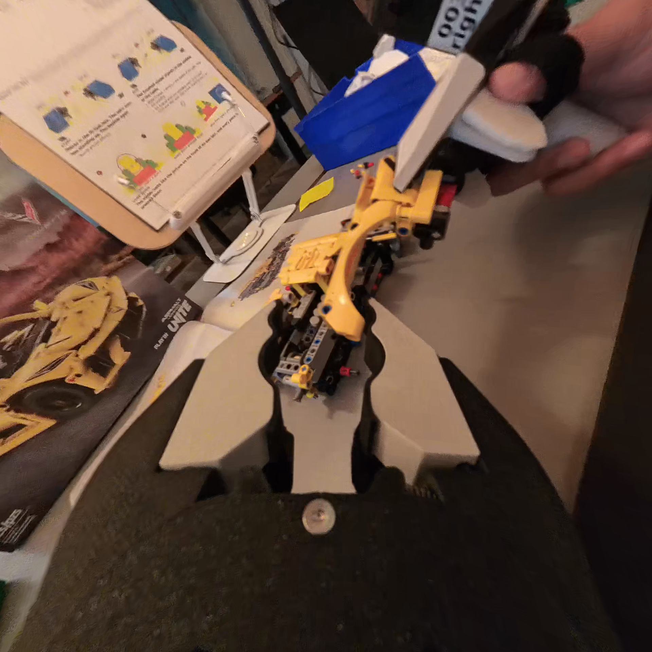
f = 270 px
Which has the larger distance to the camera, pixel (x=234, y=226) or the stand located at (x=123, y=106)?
pixel (x=234, y=226)

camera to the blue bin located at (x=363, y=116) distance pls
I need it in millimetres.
464 millimeters

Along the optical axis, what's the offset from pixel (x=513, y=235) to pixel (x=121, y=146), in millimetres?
174 millimeters

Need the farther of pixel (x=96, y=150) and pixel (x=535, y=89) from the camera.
pixel (x=96, y=150)

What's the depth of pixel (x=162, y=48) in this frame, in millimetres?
429 millimeters

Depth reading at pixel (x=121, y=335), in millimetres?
410 millimeters

